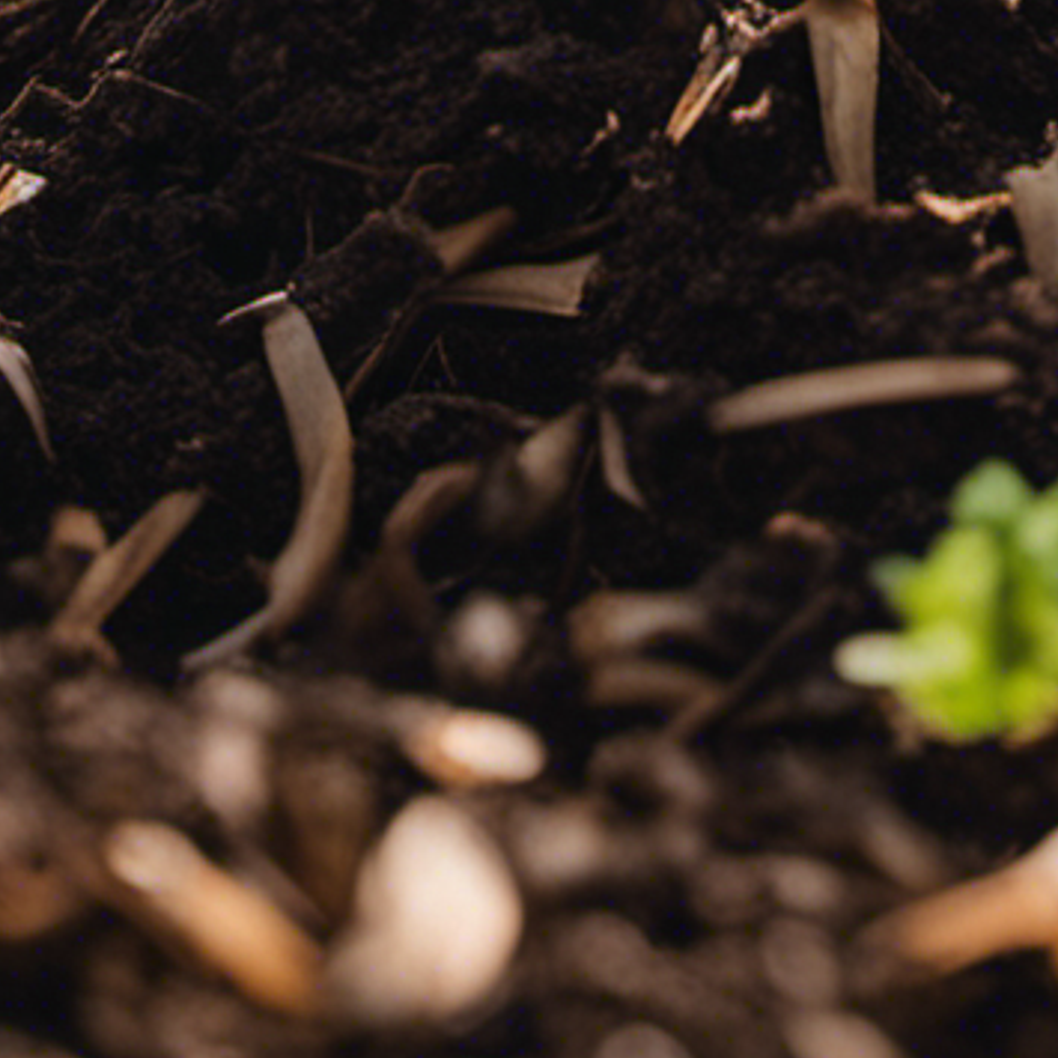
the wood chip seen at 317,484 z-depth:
575mm
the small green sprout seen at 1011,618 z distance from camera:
505mm
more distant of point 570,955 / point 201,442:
Point 201,442
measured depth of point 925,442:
562mm
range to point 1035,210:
583mm
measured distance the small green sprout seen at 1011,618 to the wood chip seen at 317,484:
122mm
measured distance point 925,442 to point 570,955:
107mm
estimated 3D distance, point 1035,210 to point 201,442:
128mm
